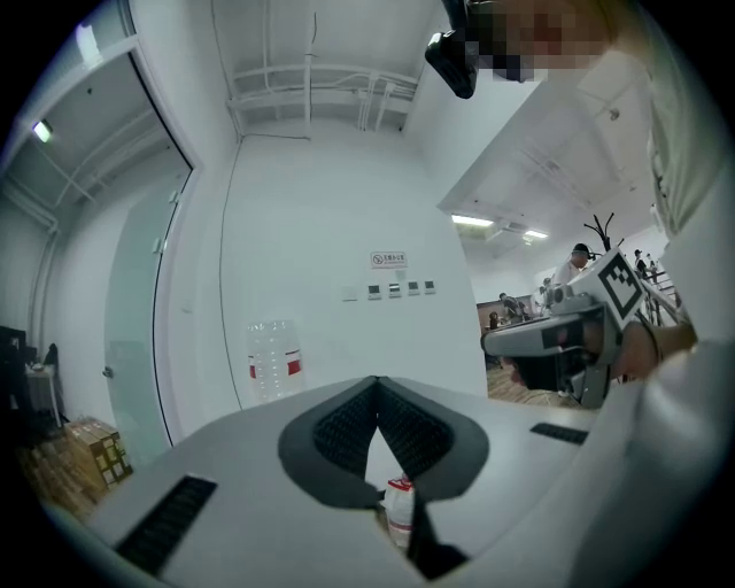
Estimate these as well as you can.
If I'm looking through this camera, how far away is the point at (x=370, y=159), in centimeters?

135.8 cm

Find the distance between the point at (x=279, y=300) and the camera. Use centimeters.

95.3 cm

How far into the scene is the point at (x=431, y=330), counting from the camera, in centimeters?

111.2 cm

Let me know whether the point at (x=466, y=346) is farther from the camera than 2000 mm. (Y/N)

N

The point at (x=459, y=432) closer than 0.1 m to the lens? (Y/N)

Y

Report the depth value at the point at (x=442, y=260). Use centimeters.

125.5 cm

